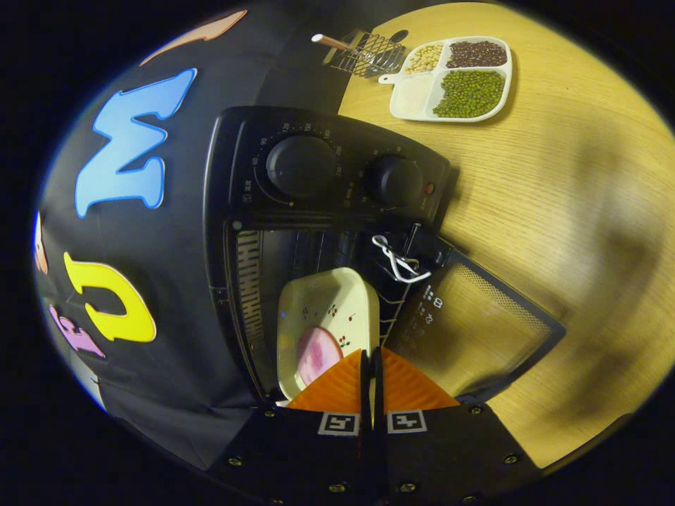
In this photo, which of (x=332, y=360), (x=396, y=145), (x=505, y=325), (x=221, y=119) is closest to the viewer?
(x=221, y=119)

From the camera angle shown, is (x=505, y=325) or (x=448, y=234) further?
(x=448, y=234)

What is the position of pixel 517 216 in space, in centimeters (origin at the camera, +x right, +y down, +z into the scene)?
(12.8, -3.1, 12.3)

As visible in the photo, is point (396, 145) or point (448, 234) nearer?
point (396, 145)

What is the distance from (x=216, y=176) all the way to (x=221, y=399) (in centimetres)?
88.9

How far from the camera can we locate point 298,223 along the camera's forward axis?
0.131 metres

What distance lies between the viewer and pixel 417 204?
0.158 metres

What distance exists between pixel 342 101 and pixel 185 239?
18.25 inches

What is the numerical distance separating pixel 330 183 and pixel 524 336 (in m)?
0.153

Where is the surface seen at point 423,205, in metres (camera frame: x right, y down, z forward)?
(0.066, -0.042, 0.162)

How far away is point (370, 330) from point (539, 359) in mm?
110

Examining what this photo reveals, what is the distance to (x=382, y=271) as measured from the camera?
0.572ft

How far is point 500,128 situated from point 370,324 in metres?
0.200

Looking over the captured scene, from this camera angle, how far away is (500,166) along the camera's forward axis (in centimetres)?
12.8

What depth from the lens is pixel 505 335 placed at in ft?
0.329

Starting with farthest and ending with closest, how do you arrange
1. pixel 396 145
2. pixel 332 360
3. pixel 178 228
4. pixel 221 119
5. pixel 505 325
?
1. pixel 178 228
2. pixel 332 360
3. pixel 396 145
4. pixel 505 325
5. pixel 221 119

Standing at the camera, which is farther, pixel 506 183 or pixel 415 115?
pixel 415 115

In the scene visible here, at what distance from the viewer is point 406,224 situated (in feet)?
0.550

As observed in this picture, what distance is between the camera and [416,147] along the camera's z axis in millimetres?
132

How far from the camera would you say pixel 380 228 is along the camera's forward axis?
160mm

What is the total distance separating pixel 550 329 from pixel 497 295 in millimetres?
43

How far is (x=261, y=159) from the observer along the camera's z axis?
3.96 inches

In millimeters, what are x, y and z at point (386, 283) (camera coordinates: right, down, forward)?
(38, 27, 173)
